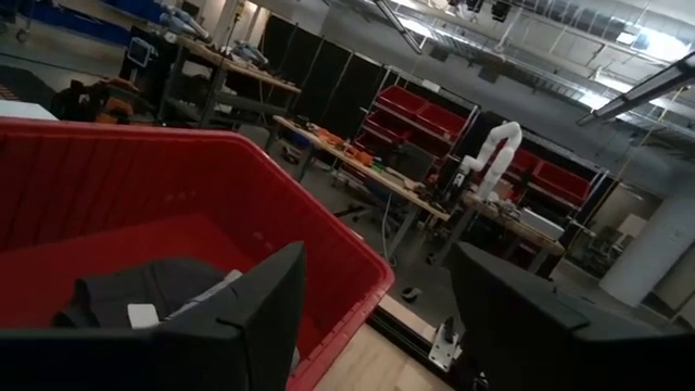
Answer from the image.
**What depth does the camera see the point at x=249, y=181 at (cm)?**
Roughly 74.8 centimeters from the viewpoint.

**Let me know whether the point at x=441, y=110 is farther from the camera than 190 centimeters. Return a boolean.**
true

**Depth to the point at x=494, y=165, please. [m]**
The point at x=494, y=165 sits about 2.547 meters away.

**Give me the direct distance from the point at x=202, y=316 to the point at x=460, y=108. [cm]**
Around 467.9 centimeters.

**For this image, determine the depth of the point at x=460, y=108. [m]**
4.371 meters from the camera.

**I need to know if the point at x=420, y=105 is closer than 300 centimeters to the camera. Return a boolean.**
false

